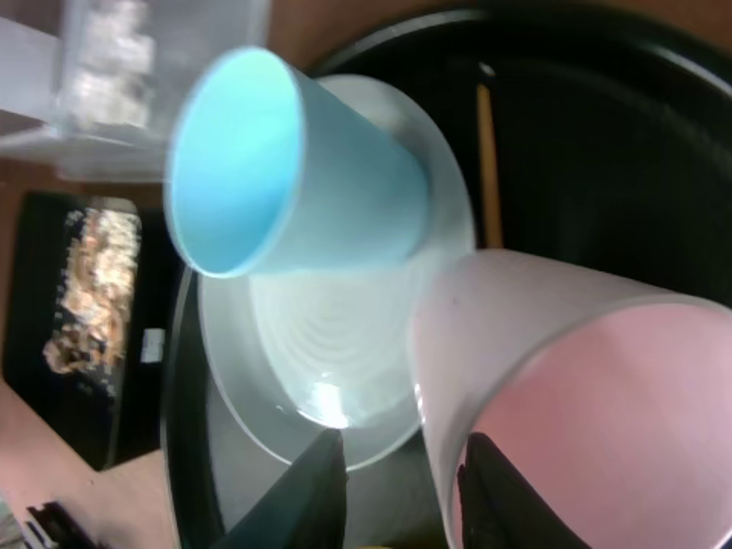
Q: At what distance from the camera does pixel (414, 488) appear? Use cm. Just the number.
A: 22.0
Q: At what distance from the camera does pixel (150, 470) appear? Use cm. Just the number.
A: 38.6
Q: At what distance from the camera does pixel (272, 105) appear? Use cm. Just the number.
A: 19.0
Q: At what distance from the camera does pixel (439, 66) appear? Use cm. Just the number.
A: 22.2
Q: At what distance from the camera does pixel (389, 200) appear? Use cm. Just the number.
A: 18.8
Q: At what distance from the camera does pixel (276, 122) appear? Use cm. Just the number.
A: 19.8
